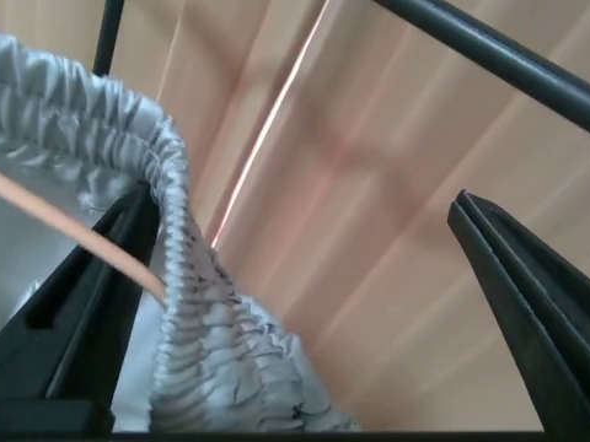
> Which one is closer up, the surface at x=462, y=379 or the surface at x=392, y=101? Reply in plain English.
The nearer to the camera, of the surface at x=462, y=379 and the surface at x=392, y=101, is the surface at x=392, y=101.
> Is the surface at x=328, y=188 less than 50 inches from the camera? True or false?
True
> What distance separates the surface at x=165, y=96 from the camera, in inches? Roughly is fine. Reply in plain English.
From where the picture was taken, the surface at x=165, y=96 is about 27 inches away.
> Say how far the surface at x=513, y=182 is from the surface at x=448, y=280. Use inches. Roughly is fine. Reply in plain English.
Straight-line distance, the surface at x=513, y=182 to the surface at x=448, y=280: 7 inches.
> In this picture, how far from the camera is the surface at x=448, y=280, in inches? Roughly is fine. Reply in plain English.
Looking through the camera, the surface at x=448, y=280 is about 25 inches away.
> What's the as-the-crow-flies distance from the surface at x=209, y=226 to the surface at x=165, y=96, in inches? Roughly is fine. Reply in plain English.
The surface at x=165, y=96 lies at a distance from the surface at x=209, y=226 of about 10 inches.
